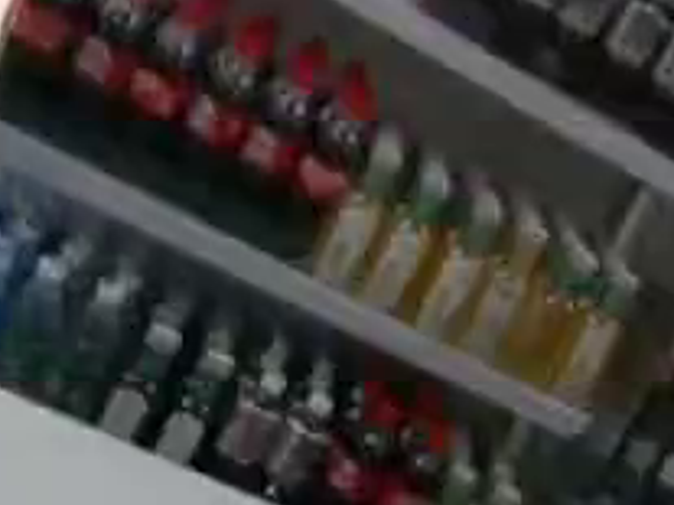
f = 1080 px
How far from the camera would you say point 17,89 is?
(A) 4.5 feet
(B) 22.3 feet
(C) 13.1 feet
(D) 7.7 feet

A

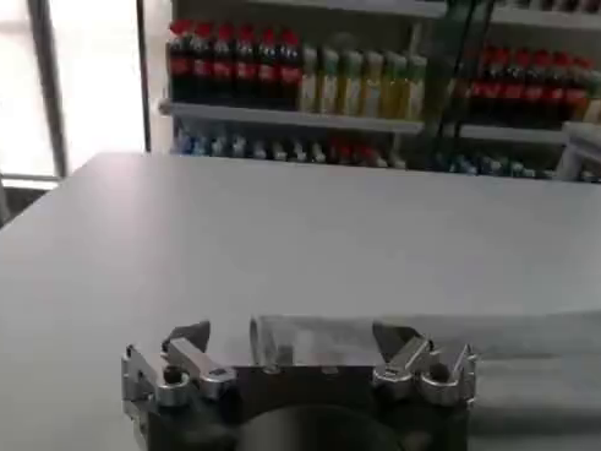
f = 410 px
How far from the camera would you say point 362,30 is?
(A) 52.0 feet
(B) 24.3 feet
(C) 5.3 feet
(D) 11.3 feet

C

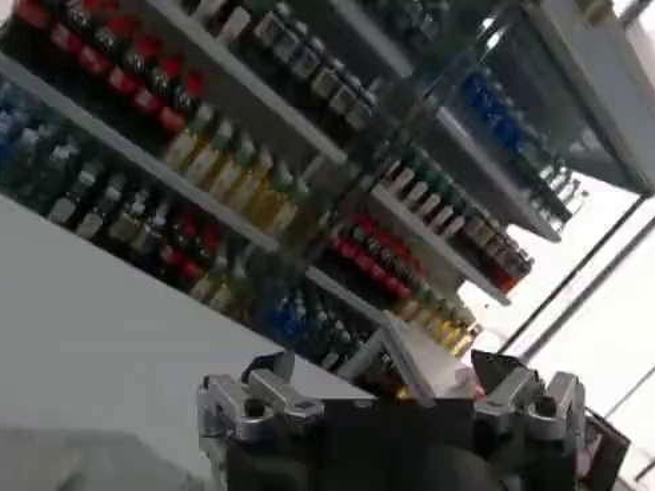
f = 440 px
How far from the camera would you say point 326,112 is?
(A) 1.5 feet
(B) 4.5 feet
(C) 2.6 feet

B

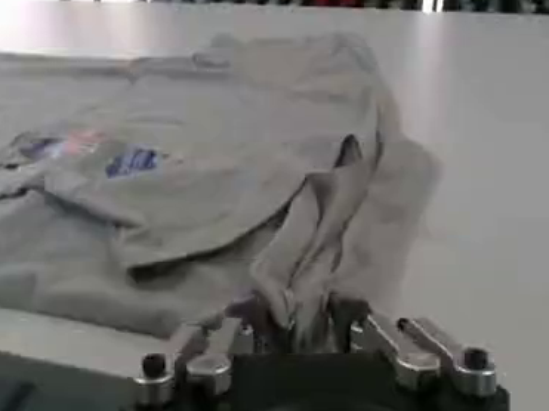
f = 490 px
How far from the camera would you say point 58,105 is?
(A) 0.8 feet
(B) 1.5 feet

B

